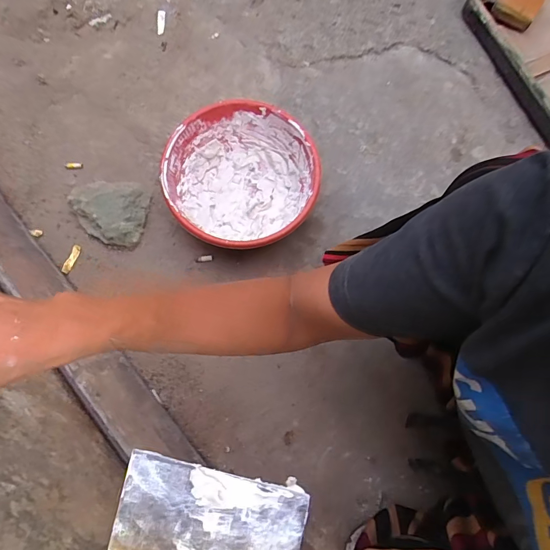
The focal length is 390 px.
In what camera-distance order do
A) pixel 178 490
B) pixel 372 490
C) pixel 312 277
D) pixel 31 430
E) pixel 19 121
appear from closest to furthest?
pixel 178 490, pixel 312 277, pixel 31 430, pixel 372 490, pixel 19 121

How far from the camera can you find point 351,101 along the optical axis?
0.802 metres

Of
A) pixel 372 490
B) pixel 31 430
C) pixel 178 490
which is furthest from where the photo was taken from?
pixel 372 490

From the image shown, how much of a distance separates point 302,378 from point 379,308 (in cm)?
38.2

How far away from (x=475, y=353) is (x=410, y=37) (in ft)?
2.725

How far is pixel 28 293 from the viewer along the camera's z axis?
60.8 centimetres

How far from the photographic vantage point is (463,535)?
16.71 inches

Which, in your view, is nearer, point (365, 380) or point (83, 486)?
point (83, 486)

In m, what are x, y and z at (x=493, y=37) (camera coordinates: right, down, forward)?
(0.453, -0.494, 0.805)

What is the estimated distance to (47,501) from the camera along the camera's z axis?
38.8cm

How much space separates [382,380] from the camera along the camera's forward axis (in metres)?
0.648

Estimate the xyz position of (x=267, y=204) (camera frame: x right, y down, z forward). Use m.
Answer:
(-0.014, -0.130, 0.718)

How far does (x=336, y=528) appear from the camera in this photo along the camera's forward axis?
0.605 metres

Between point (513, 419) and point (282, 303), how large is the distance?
0.190 metres

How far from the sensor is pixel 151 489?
251 millimetres

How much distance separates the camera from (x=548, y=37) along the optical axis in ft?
2.617

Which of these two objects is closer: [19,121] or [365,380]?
[365,380]

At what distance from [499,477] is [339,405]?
1.145 feet

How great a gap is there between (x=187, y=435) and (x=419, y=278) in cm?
50.2

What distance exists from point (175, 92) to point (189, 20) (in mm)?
198

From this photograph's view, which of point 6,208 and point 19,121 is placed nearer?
point 6,208

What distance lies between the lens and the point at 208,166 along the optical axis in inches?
28.86

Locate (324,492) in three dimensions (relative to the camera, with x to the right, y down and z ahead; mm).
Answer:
(80, 349, 621)
